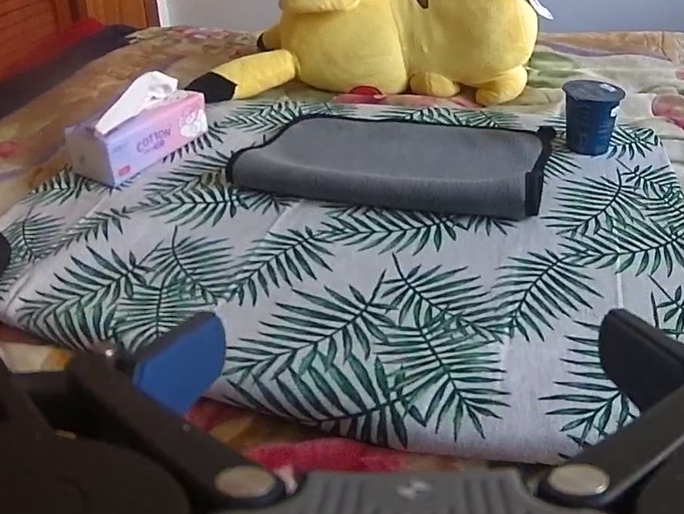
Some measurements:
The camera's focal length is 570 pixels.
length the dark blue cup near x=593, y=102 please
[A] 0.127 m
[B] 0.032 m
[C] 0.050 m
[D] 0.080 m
[D] 0.080 m
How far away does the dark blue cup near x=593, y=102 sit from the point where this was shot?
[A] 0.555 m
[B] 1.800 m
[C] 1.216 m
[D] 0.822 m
[A] 0.555 m
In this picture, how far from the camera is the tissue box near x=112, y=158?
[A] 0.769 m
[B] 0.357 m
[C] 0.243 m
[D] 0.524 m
[D] 0.524 m
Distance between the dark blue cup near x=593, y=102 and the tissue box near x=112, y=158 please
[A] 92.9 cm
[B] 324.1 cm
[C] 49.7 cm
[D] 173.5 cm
[C] 49.7 cm
